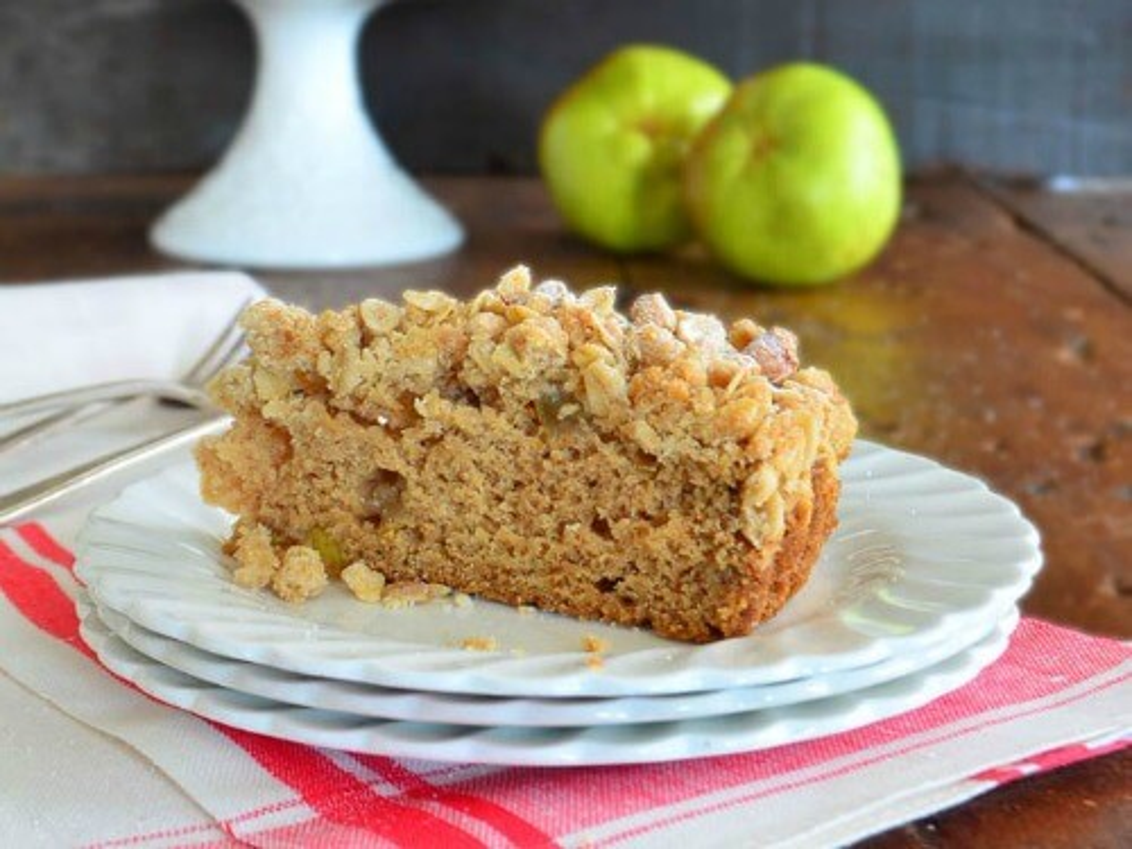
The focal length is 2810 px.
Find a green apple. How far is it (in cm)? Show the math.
Location: (795, 177)
Edges: (743, 275), (850, 80)
Size in the image = sqrt((850 - 743)^2 + (275 - 80)^2) = 222 px
Actual size ≈ 7.4 cm
Distance from the camera = focal length * actual size / size in the image = 2810 * 7.4 / 222 = 93.7 cm
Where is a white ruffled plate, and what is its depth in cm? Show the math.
Location: (832, 625)
Edges: (105, 605), (1028, 585)
Size in the image = sqrt((1028 - 105)^2 + (605 - 585)^2) = 923 px
Actual size ≈ 16.6 cm
Distance from the camera = focal length * actual size / size in the image = 2810 * 16.6 / 923 = 50.5 cm
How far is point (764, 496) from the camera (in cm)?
49.5
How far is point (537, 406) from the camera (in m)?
0.522
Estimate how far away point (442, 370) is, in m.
0.529
